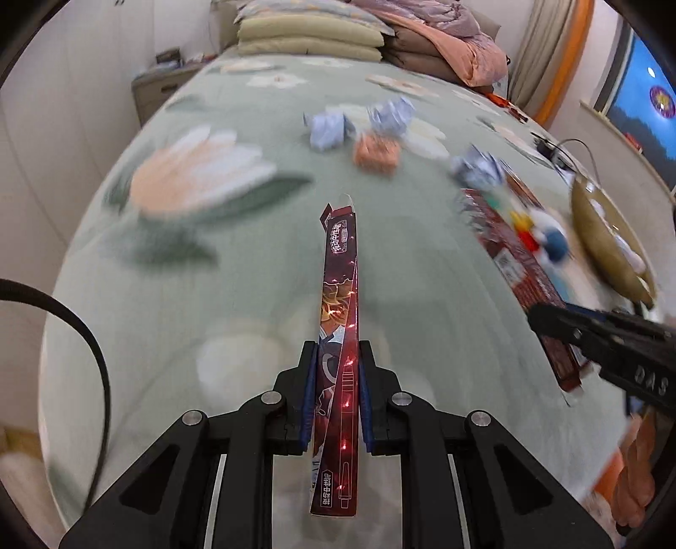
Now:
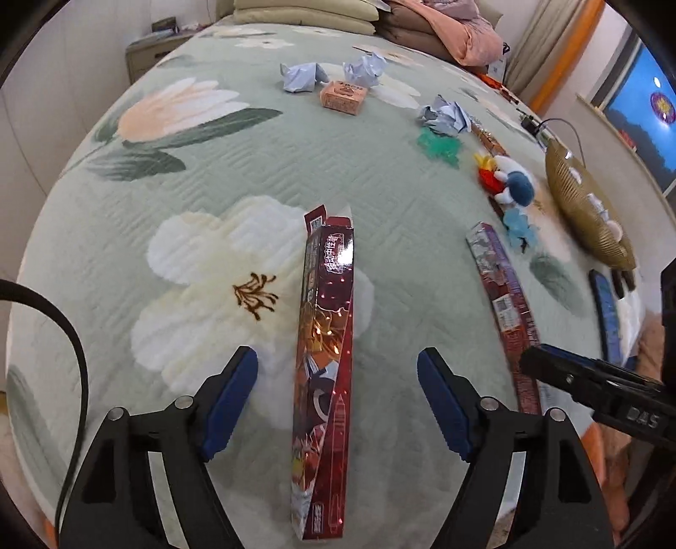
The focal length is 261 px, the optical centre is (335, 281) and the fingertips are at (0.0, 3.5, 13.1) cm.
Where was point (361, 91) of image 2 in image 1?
[395, 148]
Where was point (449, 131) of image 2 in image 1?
[485, 187]
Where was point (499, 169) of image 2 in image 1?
[535, 226]
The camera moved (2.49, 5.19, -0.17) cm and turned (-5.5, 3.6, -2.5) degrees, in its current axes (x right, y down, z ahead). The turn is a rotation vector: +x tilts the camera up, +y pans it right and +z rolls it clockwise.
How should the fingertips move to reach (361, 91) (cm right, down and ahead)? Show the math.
Match in image 1: (395, 148)
Lens distortion: too large to triangulate
Depth ~ 23.2 cm
Right of the camera ~ 2.9 cm
Down from the camera ~ -21.3 cm
Offset = (right, down, depth) - fingertips = (2.9, -21.3, 23.2) - (0.0, 3.5, 13.1) = (2.9, -24.8, 10.1) cm
Would the fingertips close on that exact spot? no
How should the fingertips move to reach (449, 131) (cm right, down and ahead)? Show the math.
Match in image 1: (485, 187)
Lens distortion: too large to triangulate
Depth ~ 24.0 cm
Right of the camera ~ 13.0 cm
Down from the camera ~ -17.2 cm
Offset = (right, down, depth) - fingertips = (13.0, -17.2, 24.0) - (0.0, 3.5, 13.1) = (13.0, -20.7, 10.9) cm
Would the fingertips close on that exact spot? no
